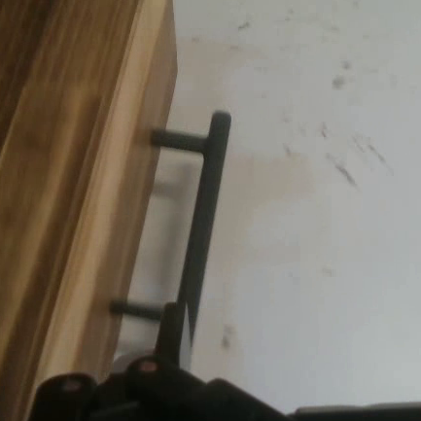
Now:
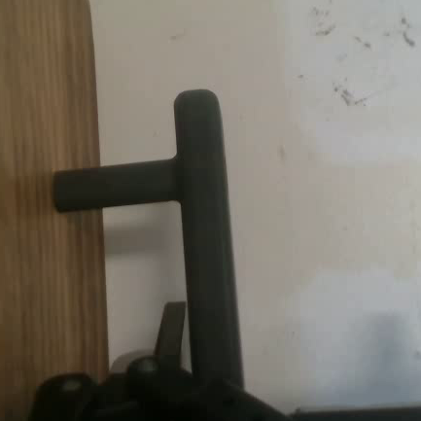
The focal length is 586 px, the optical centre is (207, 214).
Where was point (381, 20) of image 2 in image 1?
[313, 122]
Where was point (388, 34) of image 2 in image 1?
[315, 129]
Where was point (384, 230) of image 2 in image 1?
[290, 215]
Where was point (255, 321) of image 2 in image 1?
[215, 241]
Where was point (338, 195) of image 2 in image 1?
[272, 194]
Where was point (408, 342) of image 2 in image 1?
[288, 268]
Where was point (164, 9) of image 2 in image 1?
[210, 88]
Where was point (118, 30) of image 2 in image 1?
[184, 91]
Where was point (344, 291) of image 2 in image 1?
[263, 237]
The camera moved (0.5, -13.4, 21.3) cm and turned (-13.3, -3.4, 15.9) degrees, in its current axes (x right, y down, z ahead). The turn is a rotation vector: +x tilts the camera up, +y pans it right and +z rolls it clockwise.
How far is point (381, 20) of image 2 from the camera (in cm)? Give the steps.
Same point in image 1: (313, 122)
Lens distortion: small
With the camera's turn undone = (313, 122) rotated by (13.3, 3.4, -15.9) degrees = (306, -59)
Shift in y = -59 − 20 = -79 px
Pixels from centre = -59 − 214 = -273 px
Depth = (focal length × move down − pixels from centre × move ahead) ÷ shift = (586 × (-13.4) − (-273) × 21.3) ÷ (-79) = (-7852.4 − (-5814.9)) ÷ (-79) = -2037.5 ÷ (-79) = 25.8 cm
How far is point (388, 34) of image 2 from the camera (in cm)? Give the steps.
Same point in image 1: (315, 129)
Lens distortion: small
With the camera's turn undone = (315, 129) rotated by (13.3, 3.4, -15.9) degrees = (310, -52)
Shift in y = -52 − 34 = -86 px
Pixels from centre = -52 − 214 = -266 px
Depth = (focal length × move down − pixels from centre × move ahead) ÷ shift = (586 × (-13.4) − (-266) × 21.3) ÷ (-86) = (-7852.4 − (-5665.8)) ÷ (-86) = -2186.6 ÷ (-86) = 25.4 cm
